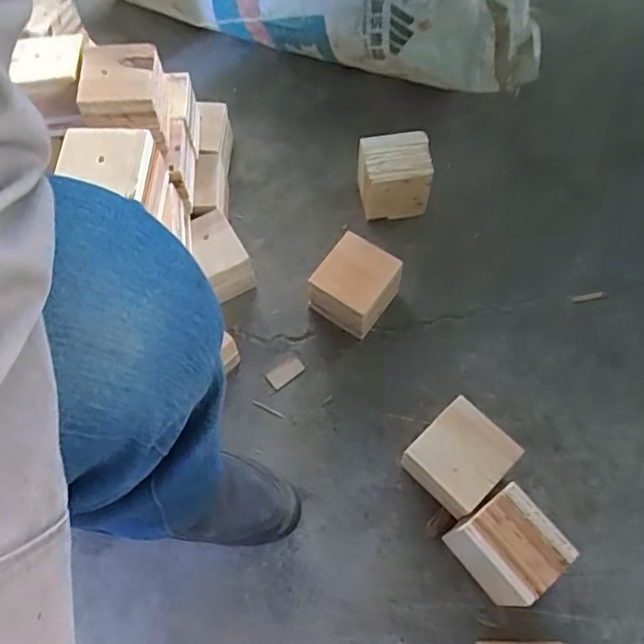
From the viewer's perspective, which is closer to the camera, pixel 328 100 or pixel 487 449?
pixel 487 449

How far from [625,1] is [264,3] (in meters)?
0.681

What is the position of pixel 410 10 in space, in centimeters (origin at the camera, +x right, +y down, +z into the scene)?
(16.4, -57.5, 100.3)

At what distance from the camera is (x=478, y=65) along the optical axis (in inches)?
37.15

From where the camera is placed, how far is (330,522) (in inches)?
25.30

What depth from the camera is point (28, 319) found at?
0.594 feet

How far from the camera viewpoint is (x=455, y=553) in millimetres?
628

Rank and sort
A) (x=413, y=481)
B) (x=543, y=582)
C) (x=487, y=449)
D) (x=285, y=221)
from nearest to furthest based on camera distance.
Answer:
(x=543, y=582)
(x=487, y=449)
(x=413, y=481)
(x=285, y=221)

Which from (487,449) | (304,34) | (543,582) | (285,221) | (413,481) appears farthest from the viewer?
(304,34)

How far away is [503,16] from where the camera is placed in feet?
3.472

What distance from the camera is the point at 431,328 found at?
76.8 centimetres

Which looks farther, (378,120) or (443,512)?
(378,120)

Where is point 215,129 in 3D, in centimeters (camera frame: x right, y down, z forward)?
(-16.1, -29.0, 81.8)

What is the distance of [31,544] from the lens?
6.49 inches

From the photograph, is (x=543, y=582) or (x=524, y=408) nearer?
(x=543, y=582)

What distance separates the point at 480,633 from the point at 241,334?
0.459 m

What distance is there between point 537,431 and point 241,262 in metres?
0.445

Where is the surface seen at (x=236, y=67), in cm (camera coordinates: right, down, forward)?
(-17.2, -51.4, 109.6)

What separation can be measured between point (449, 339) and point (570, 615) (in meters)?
0.354

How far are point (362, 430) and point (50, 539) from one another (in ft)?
1.771

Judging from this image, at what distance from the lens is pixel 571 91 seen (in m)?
0.968

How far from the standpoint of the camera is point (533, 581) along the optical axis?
0.540 metres

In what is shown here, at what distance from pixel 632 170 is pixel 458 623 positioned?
2.441 feet
